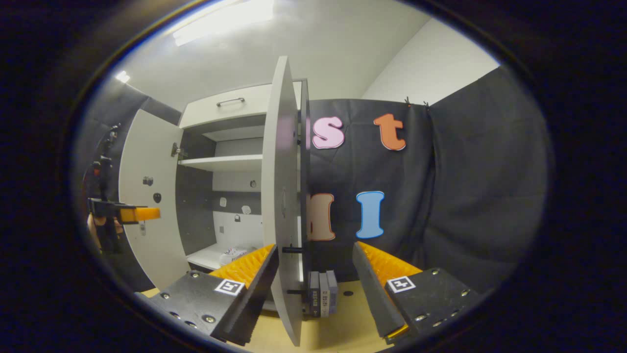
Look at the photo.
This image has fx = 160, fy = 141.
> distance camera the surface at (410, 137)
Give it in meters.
0.784 m
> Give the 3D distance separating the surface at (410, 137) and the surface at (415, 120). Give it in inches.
6.3 in
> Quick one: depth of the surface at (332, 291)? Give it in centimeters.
40.4 cm
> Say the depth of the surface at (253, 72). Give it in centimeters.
147.5 cm
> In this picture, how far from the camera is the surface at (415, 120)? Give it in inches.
31.3 in
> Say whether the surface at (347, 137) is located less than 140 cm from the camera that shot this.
yes
